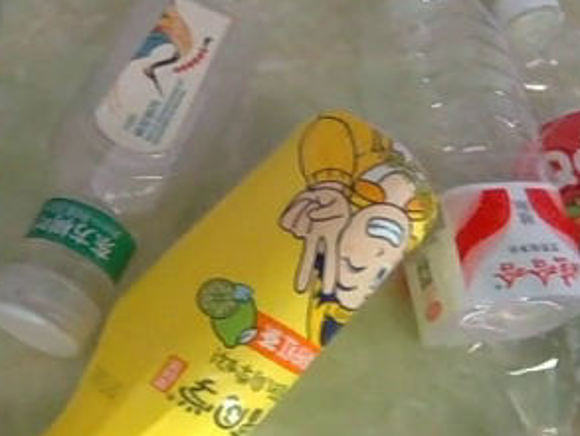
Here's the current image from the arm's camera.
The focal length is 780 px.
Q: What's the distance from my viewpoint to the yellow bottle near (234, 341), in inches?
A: About 10 in.
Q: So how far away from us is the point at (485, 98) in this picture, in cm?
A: Around 34 cm.
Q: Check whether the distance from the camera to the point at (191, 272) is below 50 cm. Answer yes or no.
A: yes
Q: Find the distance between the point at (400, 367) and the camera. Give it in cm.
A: Maybe 34 cm.
